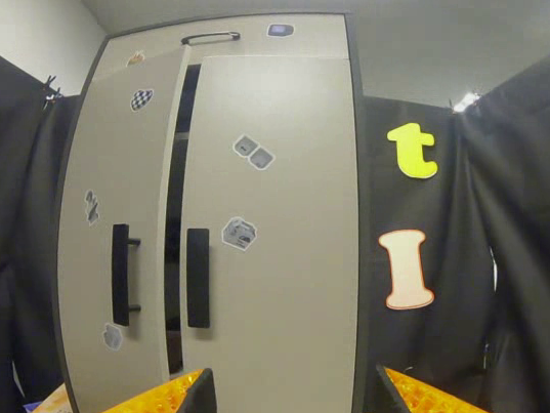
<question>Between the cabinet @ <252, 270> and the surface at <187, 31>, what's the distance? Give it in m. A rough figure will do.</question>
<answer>0.59 metres</answer>
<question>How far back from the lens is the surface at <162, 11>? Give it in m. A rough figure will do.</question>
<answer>2.34 metres</answer>
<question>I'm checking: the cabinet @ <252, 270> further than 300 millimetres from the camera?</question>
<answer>yes</answer>
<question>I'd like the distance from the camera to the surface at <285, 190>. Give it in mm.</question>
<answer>482 millimetres</answer>
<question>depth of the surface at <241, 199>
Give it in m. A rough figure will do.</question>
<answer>0.48 metres</answer>
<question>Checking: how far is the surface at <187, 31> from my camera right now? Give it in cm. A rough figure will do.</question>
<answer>61 centimetres</answer>
